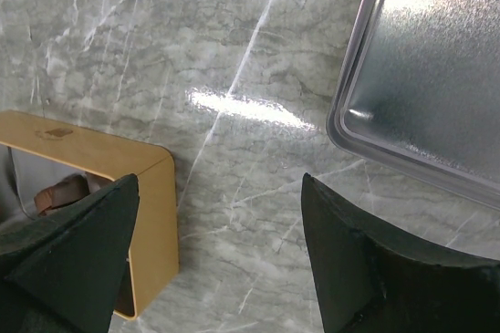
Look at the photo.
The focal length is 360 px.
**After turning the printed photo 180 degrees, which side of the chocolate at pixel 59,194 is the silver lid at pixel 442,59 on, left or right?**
left

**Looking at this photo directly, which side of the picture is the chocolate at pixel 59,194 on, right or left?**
left

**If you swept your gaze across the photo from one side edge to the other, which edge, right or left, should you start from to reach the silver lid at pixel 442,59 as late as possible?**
left

